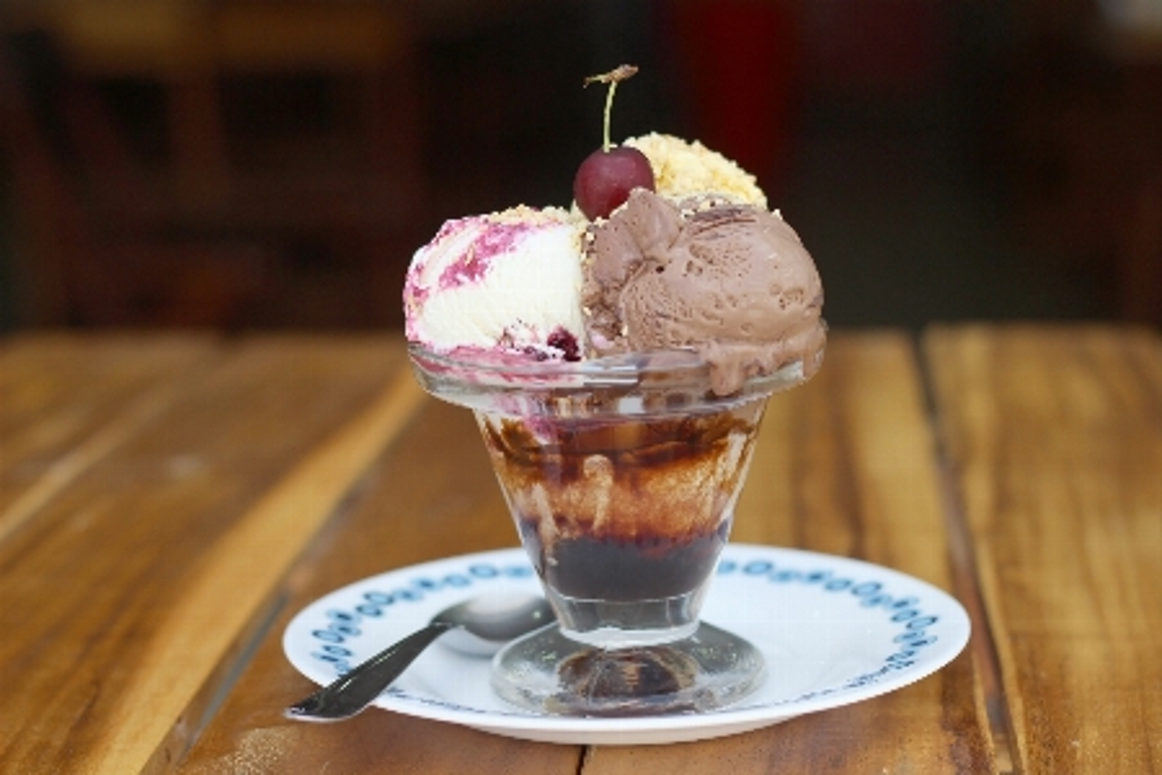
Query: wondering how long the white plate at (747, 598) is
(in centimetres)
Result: 18.2 cm
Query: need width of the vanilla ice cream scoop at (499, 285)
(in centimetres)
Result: 4.5 cm
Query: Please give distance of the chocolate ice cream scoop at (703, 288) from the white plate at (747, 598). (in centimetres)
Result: 13.3 cm
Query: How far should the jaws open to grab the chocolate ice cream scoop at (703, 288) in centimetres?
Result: 5.9 cm
